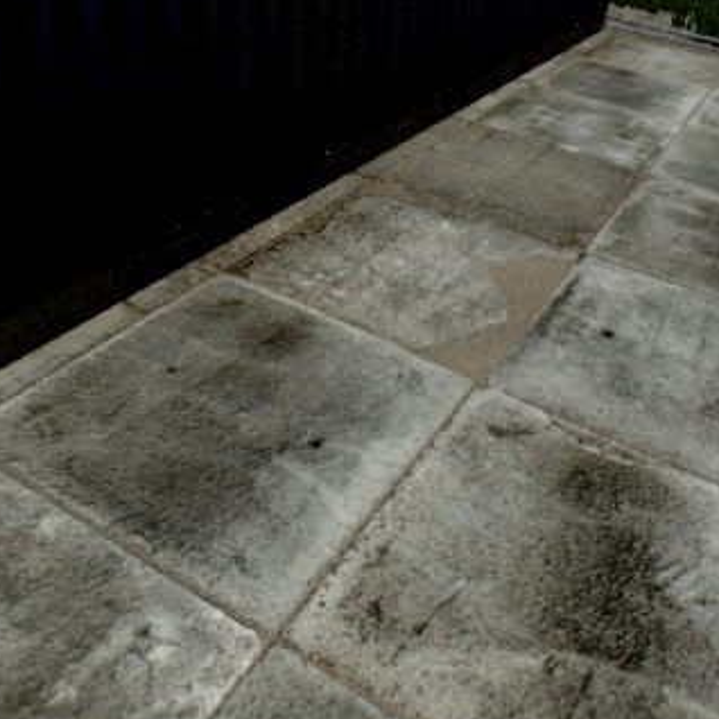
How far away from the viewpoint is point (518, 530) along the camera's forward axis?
3425 mm

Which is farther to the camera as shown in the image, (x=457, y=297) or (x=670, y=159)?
(x=670, y=159)

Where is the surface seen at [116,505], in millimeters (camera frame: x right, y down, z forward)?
(-1100, 660, 3389)

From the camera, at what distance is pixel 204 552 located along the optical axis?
322cm

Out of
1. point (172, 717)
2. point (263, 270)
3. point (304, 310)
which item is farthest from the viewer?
point (263, 270)

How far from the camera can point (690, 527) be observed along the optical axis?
138 inches

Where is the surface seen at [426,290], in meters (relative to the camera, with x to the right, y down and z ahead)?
(0.48, -0.49, 5.03)

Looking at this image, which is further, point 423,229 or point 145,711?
point 423,229

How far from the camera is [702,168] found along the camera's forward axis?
24.0 feet

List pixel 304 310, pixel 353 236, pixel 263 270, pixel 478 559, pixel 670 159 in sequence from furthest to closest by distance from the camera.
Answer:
1. pixel 670 159
2. pixel 353 236
3. pixel 263 270
4. pixel 304 310
5. pixel 478 559

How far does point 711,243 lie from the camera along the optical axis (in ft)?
19.6

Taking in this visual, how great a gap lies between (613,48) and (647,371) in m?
8.49

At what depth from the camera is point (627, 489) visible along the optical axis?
3.68m

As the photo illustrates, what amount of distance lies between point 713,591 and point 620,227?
3650 millimetres

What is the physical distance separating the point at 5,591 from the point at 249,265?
107 inches

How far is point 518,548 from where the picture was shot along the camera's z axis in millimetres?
3343

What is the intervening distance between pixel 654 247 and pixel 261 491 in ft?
13.2

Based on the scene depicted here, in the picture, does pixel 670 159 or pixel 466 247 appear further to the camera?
pixel 670 159

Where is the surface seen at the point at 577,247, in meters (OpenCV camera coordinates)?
(1.77, -0.91, 5.71)

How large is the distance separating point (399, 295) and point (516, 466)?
1.66 m

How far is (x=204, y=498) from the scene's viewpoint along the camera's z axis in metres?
3.45

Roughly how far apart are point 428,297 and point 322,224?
3.97ft

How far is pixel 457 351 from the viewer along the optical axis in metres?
4.50
